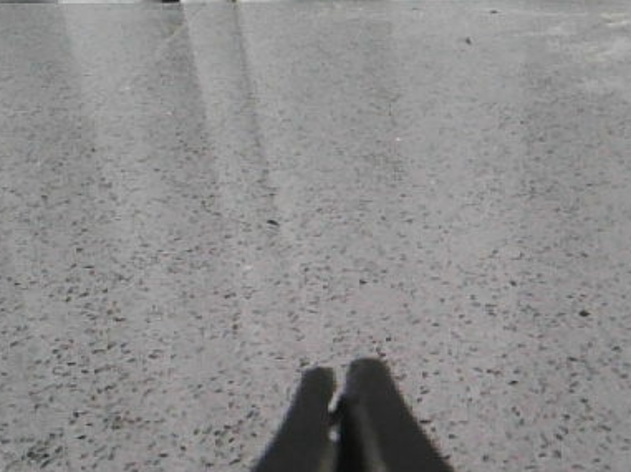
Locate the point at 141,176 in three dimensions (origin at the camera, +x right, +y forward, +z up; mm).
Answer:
(-79, 373, 27)

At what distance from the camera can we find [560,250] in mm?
299

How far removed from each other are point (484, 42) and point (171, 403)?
1.201ft

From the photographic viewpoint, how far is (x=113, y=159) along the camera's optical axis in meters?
0.391

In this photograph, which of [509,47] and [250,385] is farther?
[509,47]

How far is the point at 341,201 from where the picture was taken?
342mm

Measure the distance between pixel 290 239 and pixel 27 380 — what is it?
10.9cm

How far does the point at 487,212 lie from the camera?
0.326 m

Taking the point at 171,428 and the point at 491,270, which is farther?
the point at 491,270

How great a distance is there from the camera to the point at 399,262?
29.8 cm

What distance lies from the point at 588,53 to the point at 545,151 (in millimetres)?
153

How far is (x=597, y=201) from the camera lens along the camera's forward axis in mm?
330

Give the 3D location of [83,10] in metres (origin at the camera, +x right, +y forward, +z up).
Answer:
(-0.180, 0.637, 0.175)

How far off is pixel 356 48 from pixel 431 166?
0.184 m

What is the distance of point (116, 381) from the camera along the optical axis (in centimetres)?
24.9

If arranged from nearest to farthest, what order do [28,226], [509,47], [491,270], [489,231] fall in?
1. [491,270]
2. [489,231]
3. [28,226]
4. [509,47]

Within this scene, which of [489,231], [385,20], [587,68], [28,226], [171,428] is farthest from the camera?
[385,20]

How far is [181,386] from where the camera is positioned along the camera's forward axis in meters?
0.245

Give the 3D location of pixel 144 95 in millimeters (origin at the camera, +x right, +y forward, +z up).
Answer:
(-98, 468, 81)

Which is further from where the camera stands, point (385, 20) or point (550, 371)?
point (385, 20)

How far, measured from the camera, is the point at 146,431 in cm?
23.0

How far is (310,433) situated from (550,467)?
5.39 inches

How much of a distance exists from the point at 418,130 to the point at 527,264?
0.431 feet
